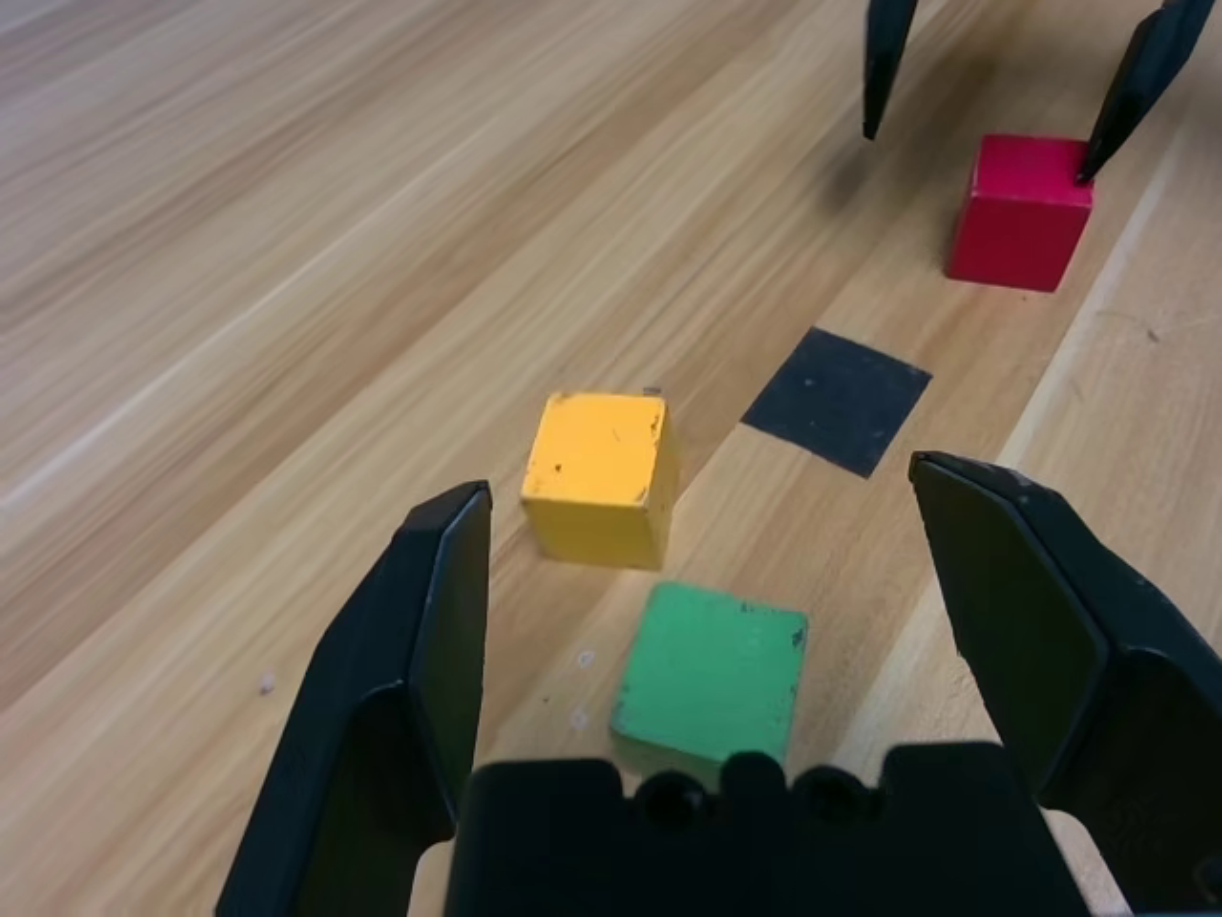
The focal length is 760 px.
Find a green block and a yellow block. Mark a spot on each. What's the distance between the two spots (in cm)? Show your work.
Green block: pixel (711, 669), depth ≈ 17.5 cm
Yellow block: pixel (600, 478), depth ≈ 21.2 cm
Offset in the image plane ≈ 5.1 cm
Depth offset = 21.2 − 17.5 = 3.7 cm
Straight-line distance = √(offset in the image plane² + depth offset²) = √(5.1² + 3.7²) = 6.3 cm
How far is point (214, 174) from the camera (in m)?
0.388
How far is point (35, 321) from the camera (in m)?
0.335
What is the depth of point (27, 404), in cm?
30.4
